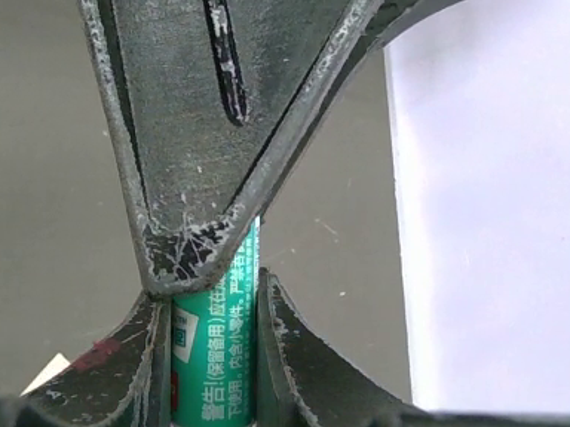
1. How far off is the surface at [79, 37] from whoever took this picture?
Approximately 50.0 centimetres.
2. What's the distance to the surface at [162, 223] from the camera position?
Around 10.8 centimetres.
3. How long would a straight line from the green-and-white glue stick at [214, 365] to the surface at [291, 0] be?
Roughly 7.6 centimetres in a straight line.
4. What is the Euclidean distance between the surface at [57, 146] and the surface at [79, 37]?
Somewhere around 10.4 centimetres.
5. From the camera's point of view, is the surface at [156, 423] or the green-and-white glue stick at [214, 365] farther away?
The green-and-white glue stick at [214, 365] is more distant.
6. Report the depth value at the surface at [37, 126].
Maybe 46.3 centimetres.
